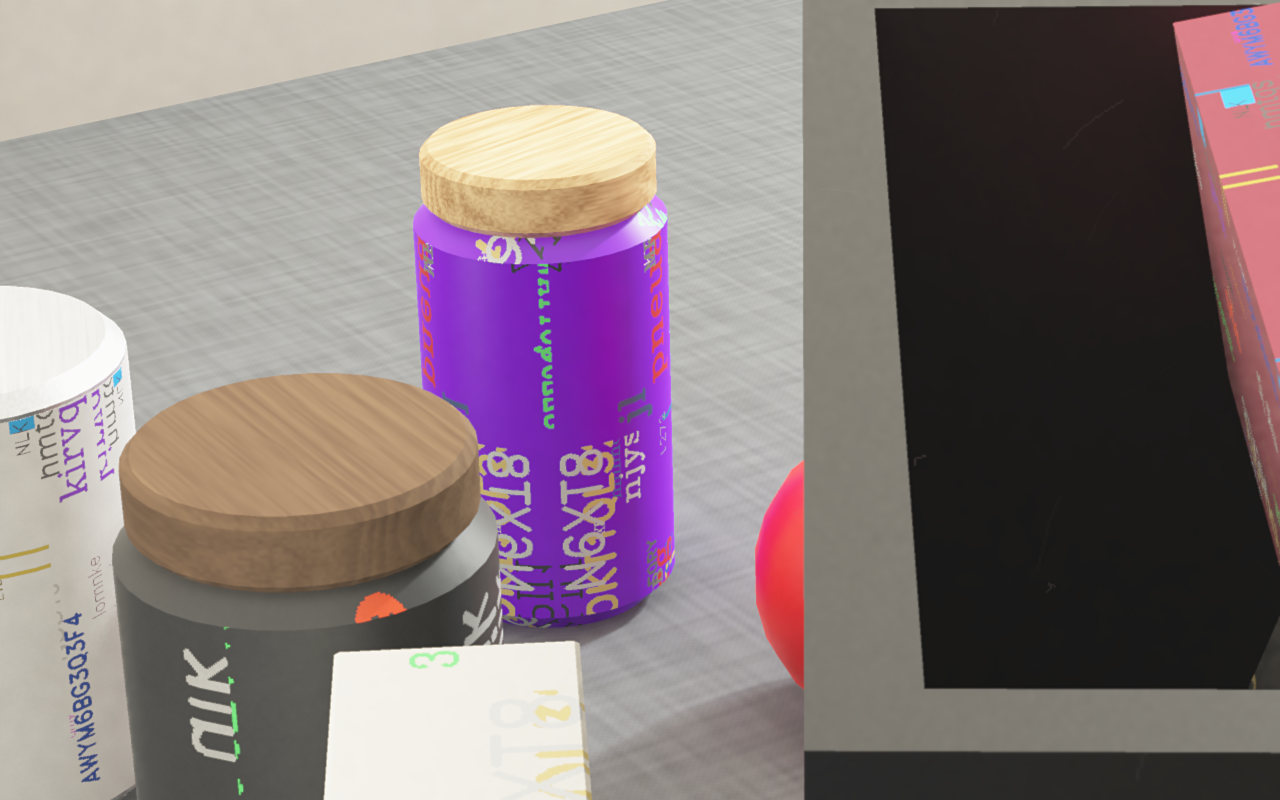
the surface at x=71, y=345 camera depth: 685 mm.
camera depth of the jar @ x=288, y=569: 540 mm.
the surface at x=1260, y=313 depth value: 414 mm.
the surface at x=1017, y=735 distance from lens: 308 mm.
distance the jar @ x=288, y=569 to the surface at x=1205, y=527: 169 mm.
depth reading for the surface at x=1205, y=527: 569 mm.
the surface at x=71, y=345 / the surface at x=1017, y=735 distance: 414 mm.
